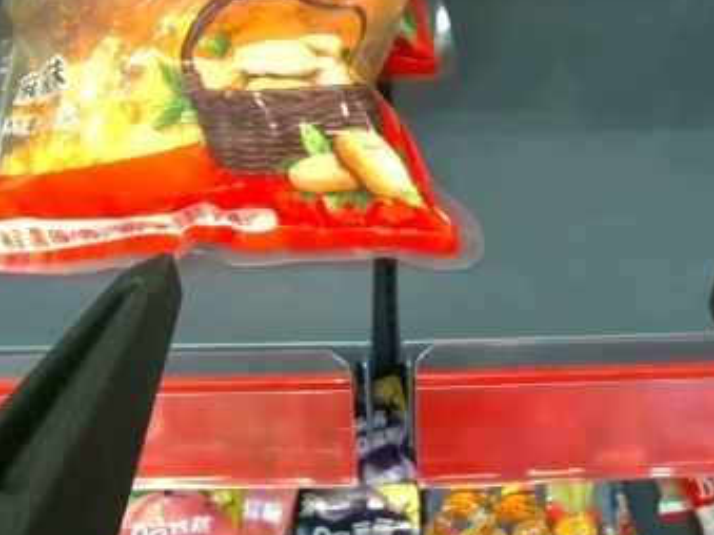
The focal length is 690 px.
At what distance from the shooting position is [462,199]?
13.17 inches

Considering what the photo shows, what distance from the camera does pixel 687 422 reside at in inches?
10.79

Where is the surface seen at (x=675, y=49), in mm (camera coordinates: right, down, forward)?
(192, -131, 409)

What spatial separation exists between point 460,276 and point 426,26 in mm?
190

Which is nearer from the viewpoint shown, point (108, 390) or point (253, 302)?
point (108, 390)

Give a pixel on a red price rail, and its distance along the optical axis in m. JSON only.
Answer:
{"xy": [571, 397], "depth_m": 0.272}

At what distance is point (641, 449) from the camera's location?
283 millimetres

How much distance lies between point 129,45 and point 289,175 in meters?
0.101

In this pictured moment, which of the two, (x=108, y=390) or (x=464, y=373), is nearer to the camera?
(x=108, y=390)

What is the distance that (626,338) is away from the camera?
0.267 metres

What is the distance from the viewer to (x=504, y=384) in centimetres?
27.3

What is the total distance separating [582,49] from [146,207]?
272mm

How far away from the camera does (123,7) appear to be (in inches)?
13.26

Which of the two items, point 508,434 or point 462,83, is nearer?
point 508,434

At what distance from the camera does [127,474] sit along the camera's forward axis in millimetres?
101

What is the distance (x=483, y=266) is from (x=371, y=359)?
0.066m

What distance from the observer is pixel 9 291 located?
322 millimetres

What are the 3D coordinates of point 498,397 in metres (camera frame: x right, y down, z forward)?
(0.058, 0.053, 0.276)
